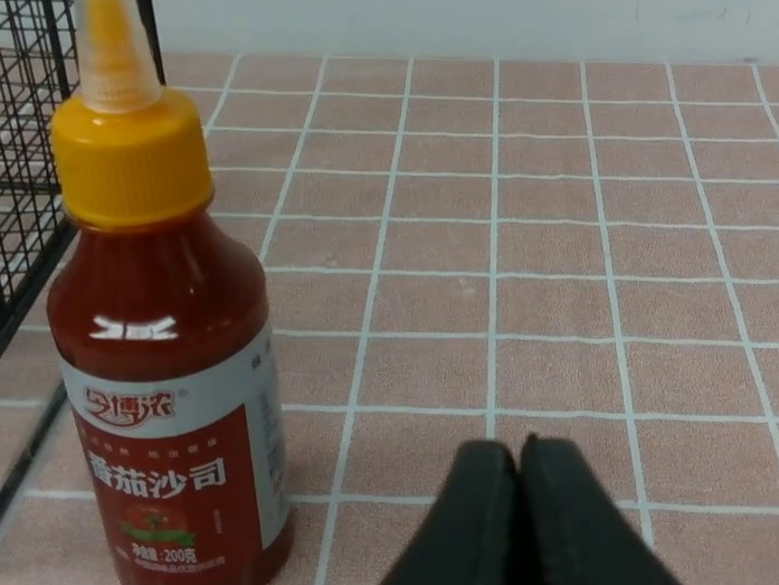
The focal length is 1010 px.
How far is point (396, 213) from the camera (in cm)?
45.8
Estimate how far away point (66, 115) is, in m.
0.212
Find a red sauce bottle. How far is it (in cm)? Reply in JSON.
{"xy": [167, 358], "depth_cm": 22.6}
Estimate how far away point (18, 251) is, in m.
0.377
